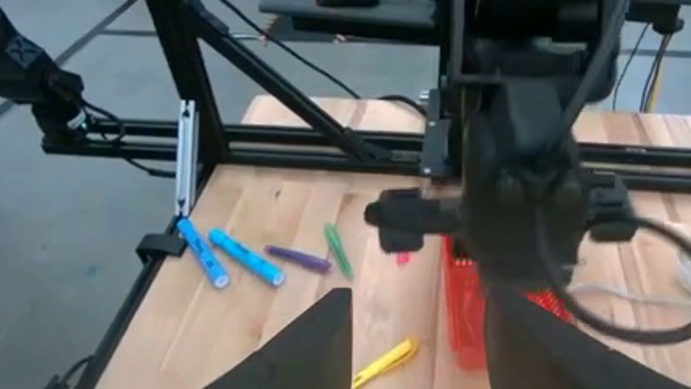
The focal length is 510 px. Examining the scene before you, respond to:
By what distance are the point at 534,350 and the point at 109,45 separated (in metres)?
3.29

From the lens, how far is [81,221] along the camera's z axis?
6.228 feet

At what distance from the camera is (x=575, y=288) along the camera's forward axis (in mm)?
545

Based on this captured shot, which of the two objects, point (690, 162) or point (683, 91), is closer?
point (690, 162)

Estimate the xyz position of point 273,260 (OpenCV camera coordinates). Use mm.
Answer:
(-87, 81, 616)

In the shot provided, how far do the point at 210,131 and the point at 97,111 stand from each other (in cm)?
23.7

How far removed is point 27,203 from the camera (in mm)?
2006

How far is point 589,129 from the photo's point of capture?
751mm

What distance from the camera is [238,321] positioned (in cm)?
55.5

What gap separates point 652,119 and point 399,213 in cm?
59.9

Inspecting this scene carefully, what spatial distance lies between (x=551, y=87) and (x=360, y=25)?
77.6 centimetres

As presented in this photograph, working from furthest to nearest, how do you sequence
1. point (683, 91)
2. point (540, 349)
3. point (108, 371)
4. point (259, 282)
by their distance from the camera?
point (683, 91) > point (259, 282) > point (108, 371) > point (540, 349)

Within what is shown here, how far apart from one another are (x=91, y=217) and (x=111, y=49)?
138.9cm

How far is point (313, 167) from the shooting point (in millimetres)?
732

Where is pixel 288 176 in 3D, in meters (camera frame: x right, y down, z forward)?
(-0.080, -0.024, 0.727)

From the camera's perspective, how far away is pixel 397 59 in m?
2.56

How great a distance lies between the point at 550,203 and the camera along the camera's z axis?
0.23 metres

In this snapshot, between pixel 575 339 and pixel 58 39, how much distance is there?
350.7 cm

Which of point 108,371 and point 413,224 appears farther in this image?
point 108,371

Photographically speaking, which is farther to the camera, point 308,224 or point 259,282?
point 308,224

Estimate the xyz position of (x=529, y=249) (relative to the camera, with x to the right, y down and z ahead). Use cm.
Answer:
(9.6, 2.9, 25.6)

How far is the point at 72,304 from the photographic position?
1.62 metres

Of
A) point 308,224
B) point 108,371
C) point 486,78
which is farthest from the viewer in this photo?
point 308,224
